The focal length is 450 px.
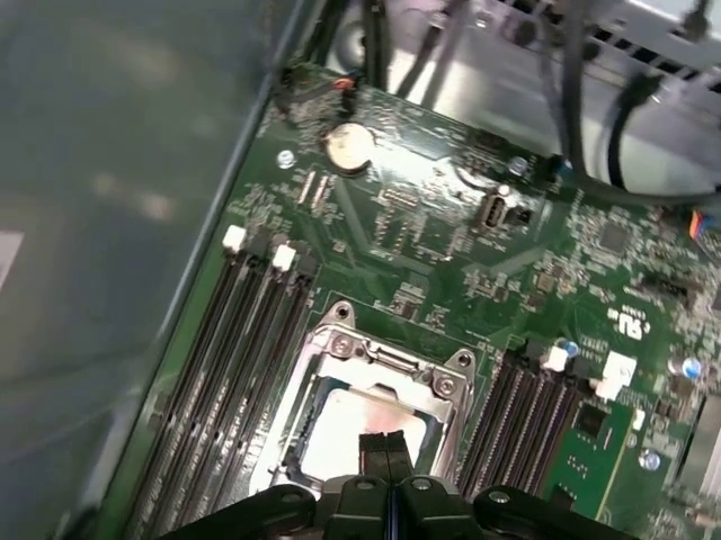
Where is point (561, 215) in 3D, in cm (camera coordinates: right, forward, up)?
(9.0, 19.6, 2.6)

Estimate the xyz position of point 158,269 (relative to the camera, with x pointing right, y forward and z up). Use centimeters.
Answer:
(-6.9, 15.4, 0.2)

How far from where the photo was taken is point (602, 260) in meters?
0.196

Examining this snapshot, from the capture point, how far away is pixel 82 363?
128mm

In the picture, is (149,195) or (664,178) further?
(664,178)

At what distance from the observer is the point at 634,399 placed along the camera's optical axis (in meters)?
0.194

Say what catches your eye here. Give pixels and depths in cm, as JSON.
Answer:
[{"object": "green circuit board", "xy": [428, 225], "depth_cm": 19.3}, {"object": "cpu cover", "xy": [390, 362], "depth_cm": 18.4}, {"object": "grey case wall", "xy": [113, 225], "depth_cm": 11.6}]

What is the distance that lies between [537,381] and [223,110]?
163mm

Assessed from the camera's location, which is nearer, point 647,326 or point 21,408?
point 21,408

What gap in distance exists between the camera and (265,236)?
6.77 inches

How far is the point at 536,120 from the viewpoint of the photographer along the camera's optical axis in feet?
0.693

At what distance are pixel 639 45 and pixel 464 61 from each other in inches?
3.81

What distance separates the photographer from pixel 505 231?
0.637ft

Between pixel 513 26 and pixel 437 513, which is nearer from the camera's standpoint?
pixel 437 513

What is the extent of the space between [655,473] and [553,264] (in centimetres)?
10.1

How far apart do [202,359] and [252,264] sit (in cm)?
4.5

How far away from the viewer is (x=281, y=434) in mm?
185

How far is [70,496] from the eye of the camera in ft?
0.526
